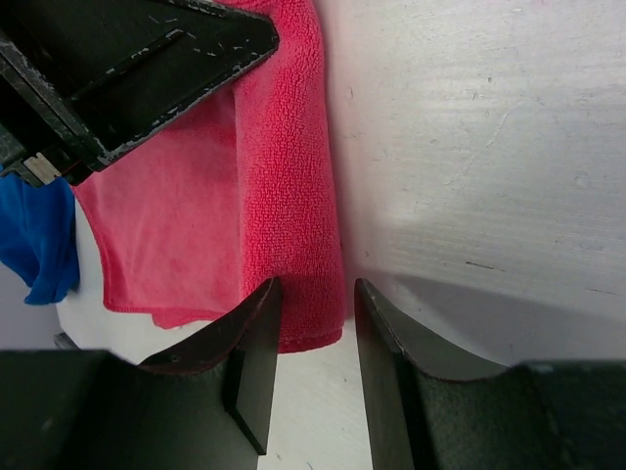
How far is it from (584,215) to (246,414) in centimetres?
10.5

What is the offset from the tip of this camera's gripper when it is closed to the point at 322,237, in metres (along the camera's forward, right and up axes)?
(0.003, 0.002, 0.019)

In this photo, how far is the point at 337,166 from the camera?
16.7 centimetres

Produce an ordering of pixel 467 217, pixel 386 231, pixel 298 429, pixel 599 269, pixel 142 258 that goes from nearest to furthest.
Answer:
pixel 599 269, pixel 467 217, pixel 386 231, pixel 298 429, pixel 142 258

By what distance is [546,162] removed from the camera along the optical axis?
112mm

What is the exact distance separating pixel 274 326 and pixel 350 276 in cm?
5.8

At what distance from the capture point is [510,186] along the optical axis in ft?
0.40

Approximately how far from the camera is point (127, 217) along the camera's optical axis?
299 millimetres

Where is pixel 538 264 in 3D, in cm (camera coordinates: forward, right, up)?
(12.0, 6.8, -0.7)

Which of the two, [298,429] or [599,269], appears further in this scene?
[298,429]

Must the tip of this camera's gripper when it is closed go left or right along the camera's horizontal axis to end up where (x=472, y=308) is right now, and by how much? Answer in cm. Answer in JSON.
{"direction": "right", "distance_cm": 5.6}

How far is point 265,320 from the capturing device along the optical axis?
0.11m

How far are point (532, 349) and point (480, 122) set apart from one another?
0.08 m

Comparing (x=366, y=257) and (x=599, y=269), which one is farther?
(x=366, y=257)

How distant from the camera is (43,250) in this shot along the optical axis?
453 millimetres

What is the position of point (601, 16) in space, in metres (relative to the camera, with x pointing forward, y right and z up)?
(0.097, 0.072, 0.058)

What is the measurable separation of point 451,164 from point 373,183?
0.03 meters

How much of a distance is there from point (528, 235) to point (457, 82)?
0.05m

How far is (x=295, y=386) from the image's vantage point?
0.725ft

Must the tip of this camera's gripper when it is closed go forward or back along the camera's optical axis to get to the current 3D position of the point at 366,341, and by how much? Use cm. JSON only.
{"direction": "back", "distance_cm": 3.7}

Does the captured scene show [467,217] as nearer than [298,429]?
Yes

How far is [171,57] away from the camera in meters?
0.14

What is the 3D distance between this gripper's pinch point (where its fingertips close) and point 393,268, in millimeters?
33

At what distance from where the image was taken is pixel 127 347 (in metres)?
0.42

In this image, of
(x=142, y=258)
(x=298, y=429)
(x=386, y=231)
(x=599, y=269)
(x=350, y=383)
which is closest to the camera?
(x=599, y=269)

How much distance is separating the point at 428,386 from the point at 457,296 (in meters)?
0.10

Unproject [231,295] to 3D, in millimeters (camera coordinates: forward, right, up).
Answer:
(228, -53, -32)
